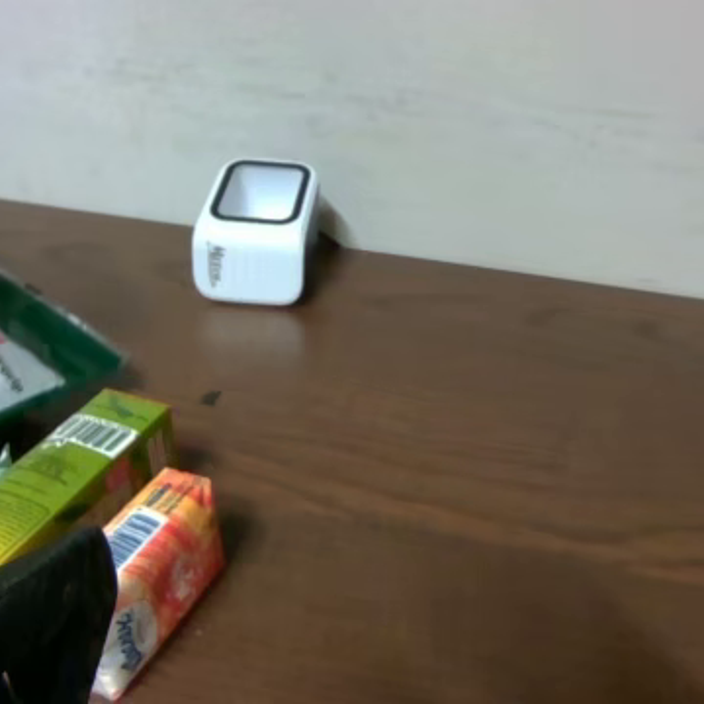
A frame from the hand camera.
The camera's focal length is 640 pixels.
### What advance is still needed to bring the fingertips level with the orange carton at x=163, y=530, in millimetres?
around 117 mm

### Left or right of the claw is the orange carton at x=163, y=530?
left

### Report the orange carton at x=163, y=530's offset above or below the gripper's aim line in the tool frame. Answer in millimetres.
down: 91 mm

